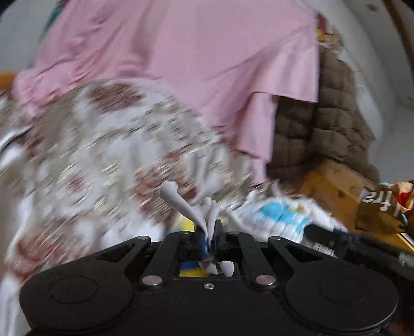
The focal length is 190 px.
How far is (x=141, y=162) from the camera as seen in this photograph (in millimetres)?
411

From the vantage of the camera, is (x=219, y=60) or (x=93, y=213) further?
(x=219, y=60)

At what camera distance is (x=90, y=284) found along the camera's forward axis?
0.05m

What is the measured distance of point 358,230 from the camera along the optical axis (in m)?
0.45

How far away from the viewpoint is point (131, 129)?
1.367 feet

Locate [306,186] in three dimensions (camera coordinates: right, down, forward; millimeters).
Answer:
(373, 32, 682)

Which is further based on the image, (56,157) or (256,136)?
(256,136)

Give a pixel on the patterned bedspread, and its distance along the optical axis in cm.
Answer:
(85, 160), 32.4 cm

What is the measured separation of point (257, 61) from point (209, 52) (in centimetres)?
23.3

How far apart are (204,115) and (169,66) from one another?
27.7cm

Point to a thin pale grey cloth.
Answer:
[181, 200]

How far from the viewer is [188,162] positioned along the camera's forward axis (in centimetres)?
47.5

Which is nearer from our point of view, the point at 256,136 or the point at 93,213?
the point at 93,213

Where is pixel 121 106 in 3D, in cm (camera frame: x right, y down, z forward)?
(-22.7, -18.4, 43.6)

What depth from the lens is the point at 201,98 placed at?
2.753 ft

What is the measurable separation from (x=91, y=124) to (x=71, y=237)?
0.846ft

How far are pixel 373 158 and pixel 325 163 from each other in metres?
2.07

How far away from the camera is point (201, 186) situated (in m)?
0.48

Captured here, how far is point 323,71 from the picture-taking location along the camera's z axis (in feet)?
1.95
